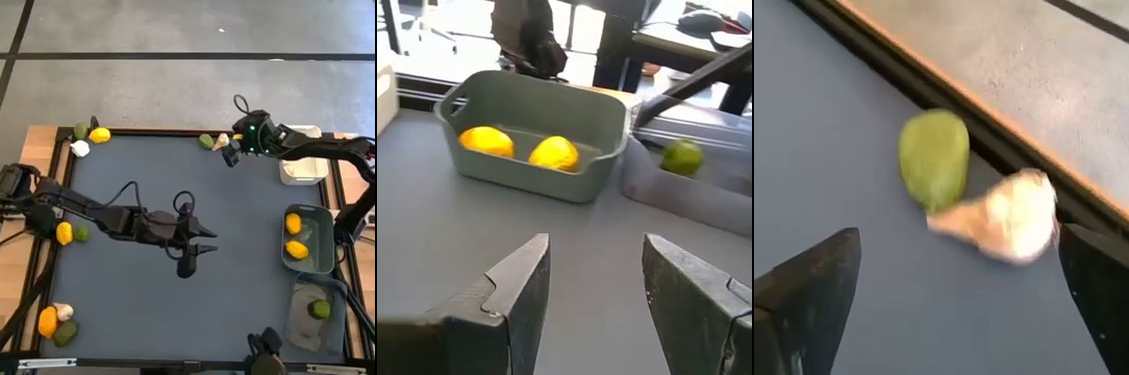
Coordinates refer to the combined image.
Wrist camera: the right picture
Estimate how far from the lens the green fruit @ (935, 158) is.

Looks like 19.6cm.

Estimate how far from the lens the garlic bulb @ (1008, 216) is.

Looks like 17.7cm.

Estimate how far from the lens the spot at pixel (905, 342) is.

Looks like 18.3cm.

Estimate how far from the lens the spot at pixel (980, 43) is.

Looks like 139.7cm.

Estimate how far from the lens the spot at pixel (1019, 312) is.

Looks like 18.8cm.

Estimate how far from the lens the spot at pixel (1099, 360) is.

Looks like 17.6cm.

